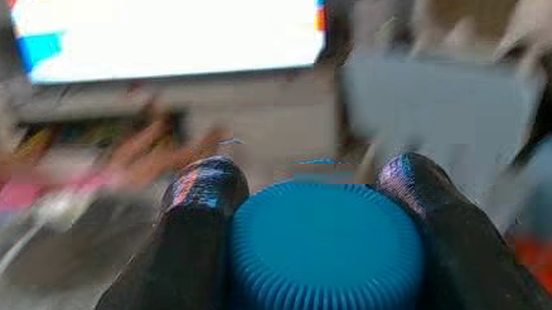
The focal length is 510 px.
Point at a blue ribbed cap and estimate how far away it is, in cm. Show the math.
Position in the image: (325, 255)
Edge pixels: (232, 282), (420, 282)
Size in pixels = 420 - 232 = 188 px
Physical size ≈ 2.6 cm
Depth = focal length · physical size / size in pixels = 510 · 2.6 / 188 = 7.1 cm
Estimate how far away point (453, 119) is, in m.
0.961
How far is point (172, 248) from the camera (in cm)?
6.7
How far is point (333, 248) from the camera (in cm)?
7.3
